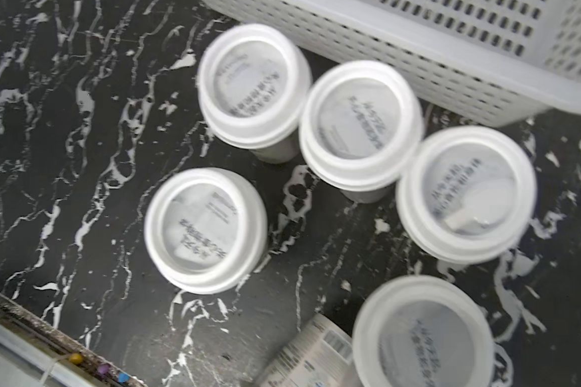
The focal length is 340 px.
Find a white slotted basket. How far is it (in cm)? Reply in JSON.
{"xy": [517, 24], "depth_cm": 26.9}
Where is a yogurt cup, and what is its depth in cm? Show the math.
Pixel: (253, 68)
Endpoints: (241, 147), (263, 25)
Size in pixels = √((263 − 241)² + (147 − 25)²) = 124 px
True size ≈ 7.3 cm
Depth = focal length × true size ÷ size in pixels = 340 × 7.3 ÷ 124 = 20.0 cm
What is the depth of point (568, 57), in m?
0.219
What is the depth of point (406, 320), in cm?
18.1
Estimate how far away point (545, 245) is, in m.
0.246
